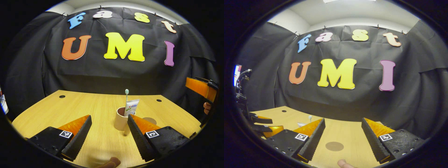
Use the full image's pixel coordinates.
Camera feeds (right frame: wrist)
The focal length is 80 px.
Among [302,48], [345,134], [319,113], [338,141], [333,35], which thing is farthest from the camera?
[302,48]

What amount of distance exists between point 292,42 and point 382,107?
1755mm

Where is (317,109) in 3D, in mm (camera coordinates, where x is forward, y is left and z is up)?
(701, 195, -291)

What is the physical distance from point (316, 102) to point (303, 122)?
0.863ft

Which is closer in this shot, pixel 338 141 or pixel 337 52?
pixel 338 141

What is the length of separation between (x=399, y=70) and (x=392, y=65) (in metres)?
0.095

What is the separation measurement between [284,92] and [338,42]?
100.9cm

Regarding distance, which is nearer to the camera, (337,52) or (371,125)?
(371,125)

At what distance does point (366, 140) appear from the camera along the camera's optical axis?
1.030ft

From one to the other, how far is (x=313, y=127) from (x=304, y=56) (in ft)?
3.205

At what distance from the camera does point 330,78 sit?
0.705 metres

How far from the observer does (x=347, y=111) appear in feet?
2.070

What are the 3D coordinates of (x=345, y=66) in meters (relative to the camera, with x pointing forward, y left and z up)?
(0.675, -0.083, 0.192)

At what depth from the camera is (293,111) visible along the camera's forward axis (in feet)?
2.299

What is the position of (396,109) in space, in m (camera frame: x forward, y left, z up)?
(0.480, -0.551, -0.264)

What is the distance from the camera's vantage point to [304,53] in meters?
0.877

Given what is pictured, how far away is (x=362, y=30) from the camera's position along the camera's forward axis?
689mm

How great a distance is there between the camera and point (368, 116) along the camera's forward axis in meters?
0.584

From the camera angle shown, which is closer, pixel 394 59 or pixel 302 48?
pixel 394 59

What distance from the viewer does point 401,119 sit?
1.449ft

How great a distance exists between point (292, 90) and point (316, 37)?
0.907 metres

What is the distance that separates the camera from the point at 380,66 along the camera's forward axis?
553 millimetres

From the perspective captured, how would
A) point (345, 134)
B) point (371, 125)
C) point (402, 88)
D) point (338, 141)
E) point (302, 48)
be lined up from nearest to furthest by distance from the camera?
point (371, 125) < point (338, 141) < point (345, 134) < point (402, 88) < point (302, 48)
